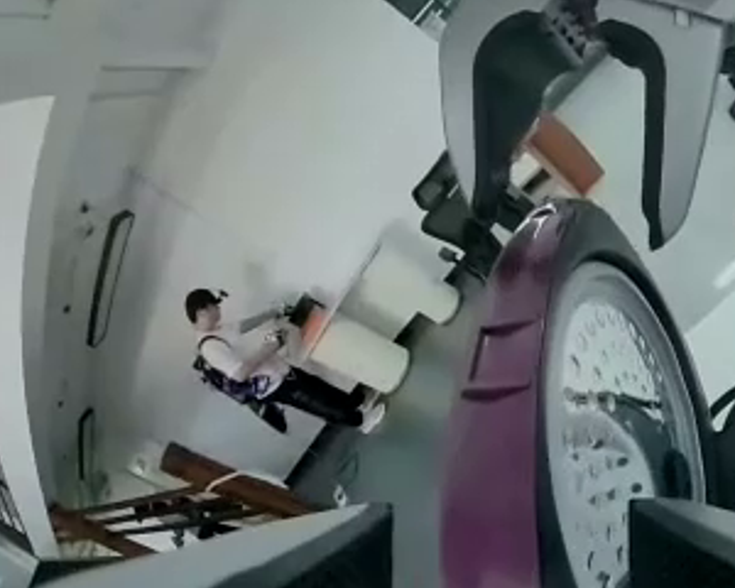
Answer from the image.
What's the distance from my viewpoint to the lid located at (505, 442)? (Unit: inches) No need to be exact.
4 in
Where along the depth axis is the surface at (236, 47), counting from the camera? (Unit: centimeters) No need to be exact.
238 cm
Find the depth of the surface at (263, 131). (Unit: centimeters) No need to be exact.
260 cm
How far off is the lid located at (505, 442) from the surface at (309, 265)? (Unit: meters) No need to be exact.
2.96 m
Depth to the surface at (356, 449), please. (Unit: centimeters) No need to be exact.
299 cm
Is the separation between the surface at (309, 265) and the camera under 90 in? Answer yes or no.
no
